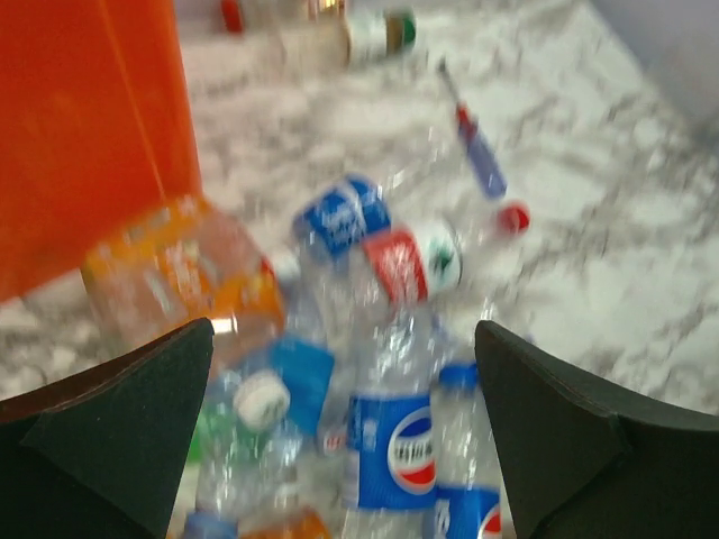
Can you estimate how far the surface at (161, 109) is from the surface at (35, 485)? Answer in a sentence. It comes to 276 millimeters.
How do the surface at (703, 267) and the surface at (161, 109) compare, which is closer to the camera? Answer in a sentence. That would be the surface at (161, 109).
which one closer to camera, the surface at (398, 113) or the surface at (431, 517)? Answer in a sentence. The nearer one is the surface at (431, 517).
